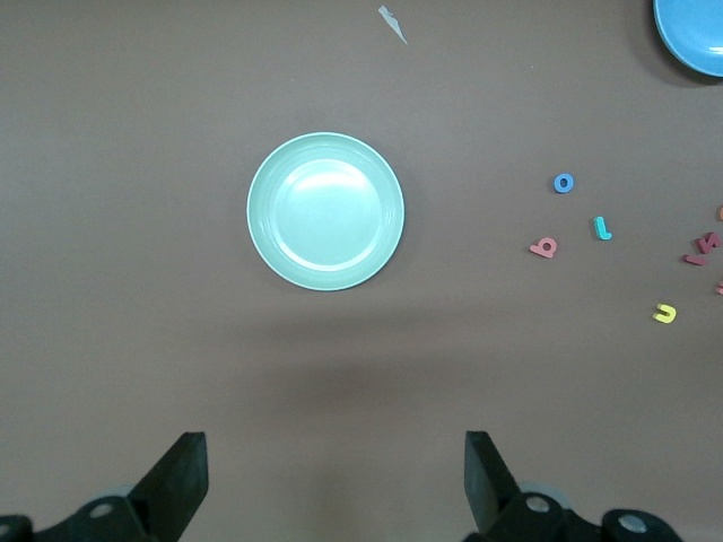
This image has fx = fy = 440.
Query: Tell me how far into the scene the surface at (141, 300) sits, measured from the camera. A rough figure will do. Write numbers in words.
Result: five hundred ninety-two millimetres
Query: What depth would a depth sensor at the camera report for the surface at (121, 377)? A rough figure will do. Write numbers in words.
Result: six hundred seven millimetres
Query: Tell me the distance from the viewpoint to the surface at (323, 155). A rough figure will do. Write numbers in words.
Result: five hundred fifty-nine millimetres
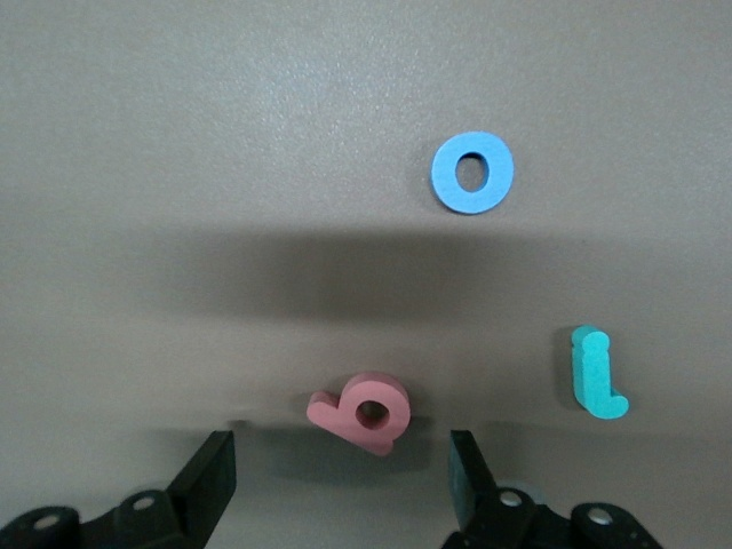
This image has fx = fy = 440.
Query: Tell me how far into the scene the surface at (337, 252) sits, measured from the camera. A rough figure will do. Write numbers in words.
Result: one hundred forty-six millimetres
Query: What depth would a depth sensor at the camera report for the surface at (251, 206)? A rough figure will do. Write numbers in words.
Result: one hundred forty-three millimetres
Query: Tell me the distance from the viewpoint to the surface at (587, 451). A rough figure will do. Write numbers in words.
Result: one hundred sixty-two millimetres
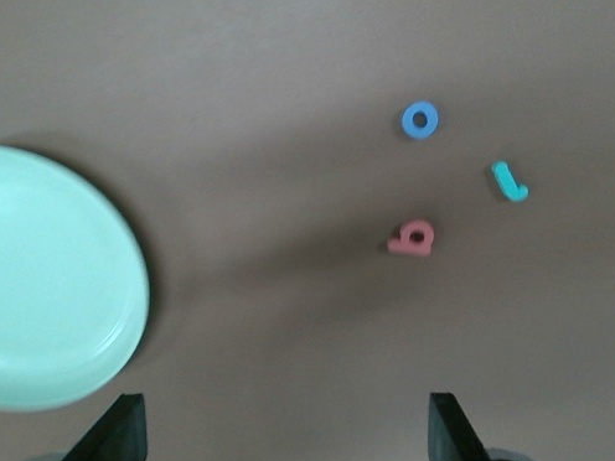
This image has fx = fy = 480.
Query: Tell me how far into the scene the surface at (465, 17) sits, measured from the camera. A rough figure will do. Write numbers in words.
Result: three hundred fourteen millimetres
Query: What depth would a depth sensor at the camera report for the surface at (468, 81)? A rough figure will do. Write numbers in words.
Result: three hundred twenty-six millimetres
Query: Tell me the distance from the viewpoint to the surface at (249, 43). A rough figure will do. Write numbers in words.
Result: three hundred seventeen millimetres
